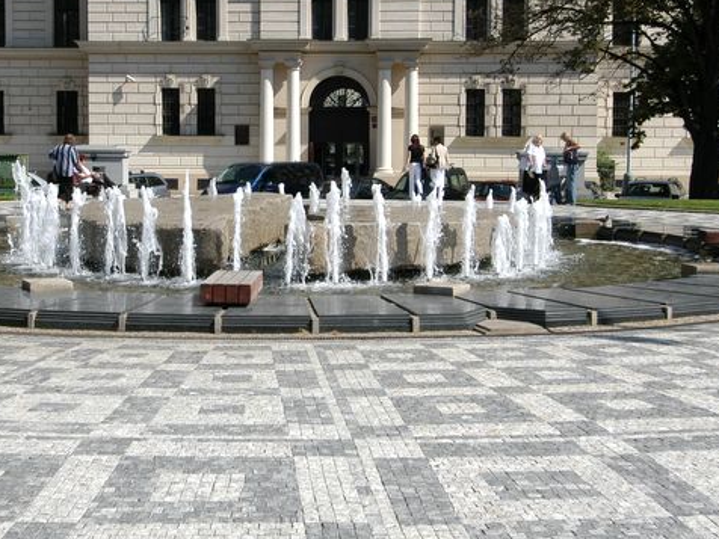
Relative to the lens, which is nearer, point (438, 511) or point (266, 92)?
point (438, 511)

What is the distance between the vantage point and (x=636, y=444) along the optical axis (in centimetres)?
543

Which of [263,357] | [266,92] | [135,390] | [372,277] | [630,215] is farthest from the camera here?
[266,92]

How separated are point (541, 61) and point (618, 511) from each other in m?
36.1

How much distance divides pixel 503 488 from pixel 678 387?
260 centimetres

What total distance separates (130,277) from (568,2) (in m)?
20.1

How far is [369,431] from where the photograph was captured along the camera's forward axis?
18.3ft

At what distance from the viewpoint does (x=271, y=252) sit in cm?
1432

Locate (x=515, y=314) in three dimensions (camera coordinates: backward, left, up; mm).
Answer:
(-9233, -1556, -447)

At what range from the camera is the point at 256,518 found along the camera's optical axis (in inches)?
166

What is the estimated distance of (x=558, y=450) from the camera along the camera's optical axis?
5.29 meters

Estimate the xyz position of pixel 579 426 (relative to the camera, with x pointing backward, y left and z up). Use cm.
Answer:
(-575, -135, -96)

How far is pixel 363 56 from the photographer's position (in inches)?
1501

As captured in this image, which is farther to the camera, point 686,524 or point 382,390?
point 382,390

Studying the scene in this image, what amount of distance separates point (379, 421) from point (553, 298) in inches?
175

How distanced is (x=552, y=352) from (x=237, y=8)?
108 feet

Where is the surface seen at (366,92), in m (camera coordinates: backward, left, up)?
(-38.94, -0.29, 7.70)

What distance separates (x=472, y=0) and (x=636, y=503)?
118ft

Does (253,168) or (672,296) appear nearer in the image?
(672,296)

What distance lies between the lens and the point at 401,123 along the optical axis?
3856 cm

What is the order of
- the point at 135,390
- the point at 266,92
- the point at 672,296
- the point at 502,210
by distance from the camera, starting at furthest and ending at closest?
the point at 266,92, the point at 502,210, the point at 672,296, the point at 135,390

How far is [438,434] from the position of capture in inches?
218

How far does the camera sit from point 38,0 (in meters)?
39.6
